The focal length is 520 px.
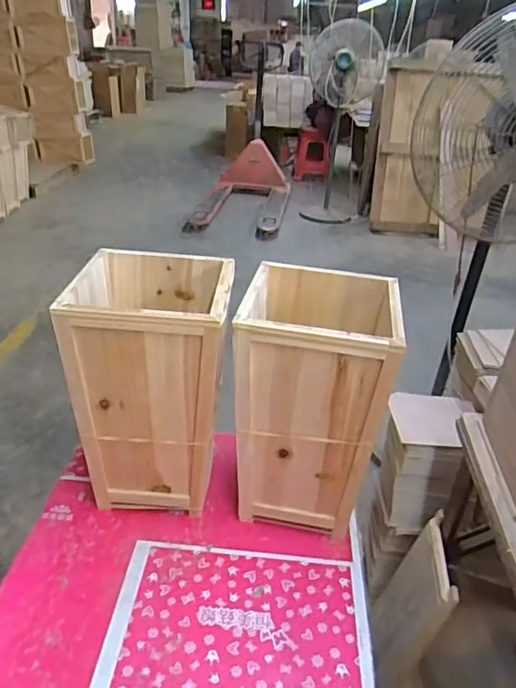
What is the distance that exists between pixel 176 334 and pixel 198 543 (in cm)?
41.7

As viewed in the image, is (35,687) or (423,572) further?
(423,572)

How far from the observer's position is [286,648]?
81.3cm

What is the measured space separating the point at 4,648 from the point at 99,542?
0.217 metres

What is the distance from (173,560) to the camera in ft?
3.055

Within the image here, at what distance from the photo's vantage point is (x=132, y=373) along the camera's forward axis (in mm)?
845

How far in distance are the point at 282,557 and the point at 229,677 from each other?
229mm

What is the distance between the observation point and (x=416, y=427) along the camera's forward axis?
1.084 m

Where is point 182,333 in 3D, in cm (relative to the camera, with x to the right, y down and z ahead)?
(-11.5, -1.7, 79.9)

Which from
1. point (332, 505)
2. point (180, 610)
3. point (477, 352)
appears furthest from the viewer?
point (477, 352)

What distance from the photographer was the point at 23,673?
0.752 meters

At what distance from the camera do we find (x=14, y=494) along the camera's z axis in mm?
1550

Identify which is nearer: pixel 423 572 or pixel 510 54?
pixel 423 572

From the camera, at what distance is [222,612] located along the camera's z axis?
855 millimetres

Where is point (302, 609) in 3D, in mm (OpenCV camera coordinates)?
(75, 440, 868)

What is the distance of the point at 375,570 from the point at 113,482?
68.8cm

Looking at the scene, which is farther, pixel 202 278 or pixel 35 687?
pixel 202 278

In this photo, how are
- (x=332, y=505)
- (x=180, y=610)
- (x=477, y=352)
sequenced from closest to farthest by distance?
1. (x=180, y=610)
2. (x=332, y=505)
3. (x=477, y=352)

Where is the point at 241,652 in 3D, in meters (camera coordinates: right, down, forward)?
(-0.025, 0.473, 0.803)

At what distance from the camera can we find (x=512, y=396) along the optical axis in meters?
0.792

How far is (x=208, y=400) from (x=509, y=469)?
18.46 inches

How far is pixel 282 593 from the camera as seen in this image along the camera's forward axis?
89.4 centimetres

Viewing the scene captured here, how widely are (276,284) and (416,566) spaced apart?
61.4cm
